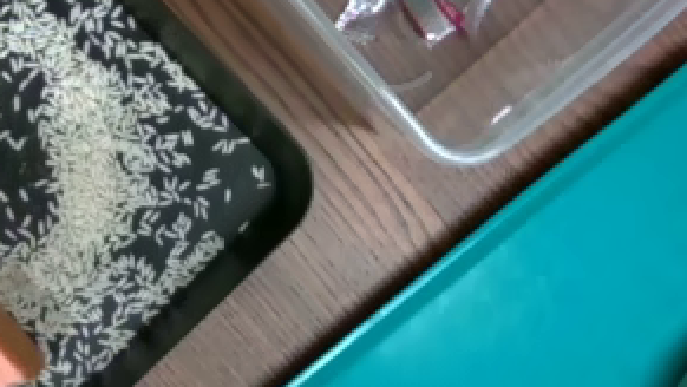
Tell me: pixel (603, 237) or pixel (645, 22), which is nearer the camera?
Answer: Should be pixel (645, 22).
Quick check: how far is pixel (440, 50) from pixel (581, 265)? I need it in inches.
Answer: About 4.8 in.
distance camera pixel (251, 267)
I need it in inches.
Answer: 13.2 in.
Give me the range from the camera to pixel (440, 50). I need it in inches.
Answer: Maybe 14.5 in.
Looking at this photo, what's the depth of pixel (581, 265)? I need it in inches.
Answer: Looks like 15.2 in.
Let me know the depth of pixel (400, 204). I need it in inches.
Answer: Somewhere near 14.5 in.
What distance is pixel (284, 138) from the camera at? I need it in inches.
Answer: Close to 13.3 in.
